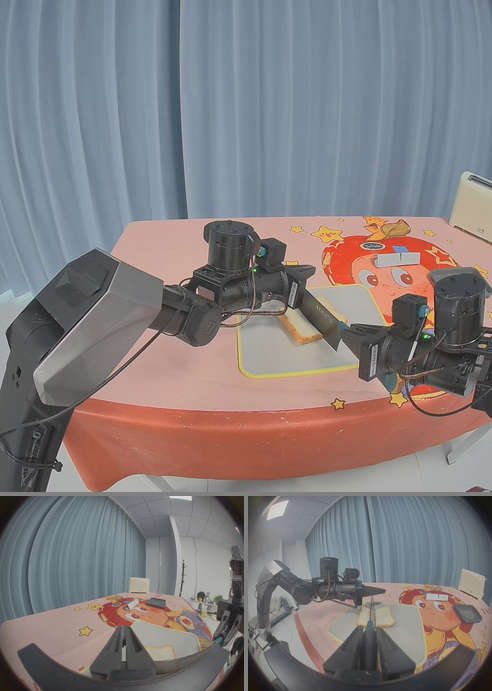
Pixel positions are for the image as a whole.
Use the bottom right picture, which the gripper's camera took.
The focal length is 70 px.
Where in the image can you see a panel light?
[276,510]

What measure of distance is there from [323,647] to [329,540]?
1986 millimetres

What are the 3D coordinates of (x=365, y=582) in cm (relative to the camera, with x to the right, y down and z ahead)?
(-8.0, -20.3, 121.5)

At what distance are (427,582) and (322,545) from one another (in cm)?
253.0

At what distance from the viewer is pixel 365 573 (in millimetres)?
1143

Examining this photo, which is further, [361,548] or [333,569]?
[361,548]

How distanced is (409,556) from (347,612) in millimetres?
1018

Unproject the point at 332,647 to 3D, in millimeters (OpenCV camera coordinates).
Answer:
(-87, 126, 114)

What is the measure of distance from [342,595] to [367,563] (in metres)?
0.998

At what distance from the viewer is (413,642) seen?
0.102 meters

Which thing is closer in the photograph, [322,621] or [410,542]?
[322,621]

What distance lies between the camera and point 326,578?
0.510 feet

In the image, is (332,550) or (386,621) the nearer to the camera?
(386,621)

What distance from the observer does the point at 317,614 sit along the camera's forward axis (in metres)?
0.233

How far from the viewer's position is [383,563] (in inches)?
37.73

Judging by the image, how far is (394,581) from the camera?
1011 mm

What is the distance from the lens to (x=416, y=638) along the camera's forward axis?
109 millimetres

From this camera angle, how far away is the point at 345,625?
178 mm
